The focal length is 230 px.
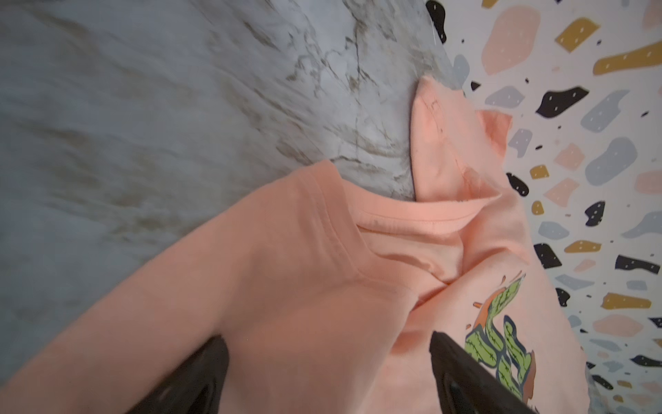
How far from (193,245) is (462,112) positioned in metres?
0.317

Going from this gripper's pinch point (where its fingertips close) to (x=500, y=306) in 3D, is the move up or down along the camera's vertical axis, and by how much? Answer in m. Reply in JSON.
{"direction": "down", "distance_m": 0.040}

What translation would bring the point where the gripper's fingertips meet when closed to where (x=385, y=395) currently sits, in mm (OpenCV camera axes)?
(35, 45, 39)

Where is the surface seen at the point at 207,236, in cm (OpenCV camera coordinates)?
(-5.2, 0.8, 10.1)

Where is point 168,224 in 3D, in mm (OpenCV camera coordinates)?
(-65, 3, 96)

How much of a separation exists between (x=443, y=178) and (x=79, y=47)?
0.805ft

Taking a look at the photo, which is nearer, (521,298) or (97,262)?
(97,262)

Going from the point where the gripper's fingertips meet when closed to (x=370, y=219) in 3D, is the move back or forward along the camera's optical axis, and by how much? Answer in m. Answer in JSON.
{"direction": "forward", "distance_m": 0.058}

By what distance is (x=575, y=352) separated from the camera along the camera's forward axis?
0.415 m

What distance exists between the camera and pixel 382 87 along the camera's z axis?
0.202 m

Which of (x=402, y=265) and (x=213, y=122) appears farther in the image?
(x=402, y=265)

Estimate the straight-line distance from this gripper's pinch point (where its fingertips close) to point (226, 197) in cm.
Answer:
7.8

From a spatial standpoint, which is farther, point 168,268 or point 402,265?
point 402,265

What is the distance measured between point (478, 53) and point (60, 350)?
0.425 meters

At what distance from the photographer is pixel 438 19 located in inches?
11.67

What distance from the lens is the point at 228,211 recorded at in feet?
0.358

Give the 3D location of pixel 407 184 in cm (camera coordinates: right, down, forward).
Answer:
(6.9, -2.6, 19.9)

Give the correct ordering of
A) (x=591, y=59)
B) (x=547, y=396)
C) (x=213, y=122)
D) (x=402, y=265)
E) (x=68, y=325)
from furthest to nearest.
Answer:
(x=547, y=396)
(x=591, y=59)
(x=402, y=265)
(x=213, y=122)
(x=68, y=325)

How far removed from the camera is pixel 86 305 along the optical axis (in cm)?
7.9

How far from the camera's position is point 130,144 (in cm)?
9.3

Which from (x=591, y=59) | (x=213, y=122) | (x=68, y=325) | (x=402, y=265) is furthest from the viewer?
(x=591, y=59)

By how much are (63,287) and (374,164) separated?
171 millimetres

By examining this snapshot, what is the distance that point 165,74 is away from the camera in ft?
0.344

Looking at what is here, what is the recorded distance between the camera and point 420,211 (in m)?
0.175

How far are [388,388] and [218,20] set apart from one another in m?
0.212

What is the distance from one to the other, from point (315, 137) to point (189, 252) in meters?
0.095

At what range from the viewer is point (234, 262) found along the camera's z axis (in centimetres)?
10.2
